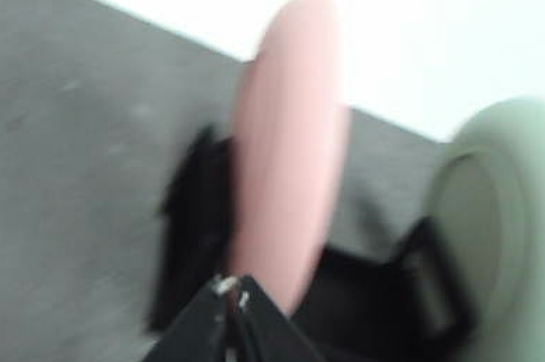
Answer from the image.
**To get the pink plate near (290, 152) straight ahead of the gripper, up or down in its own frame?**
down

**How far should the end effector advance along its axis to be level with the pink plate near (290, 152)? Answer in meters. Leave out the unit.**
0.168

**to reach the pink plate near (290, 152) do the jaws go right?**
Yep.

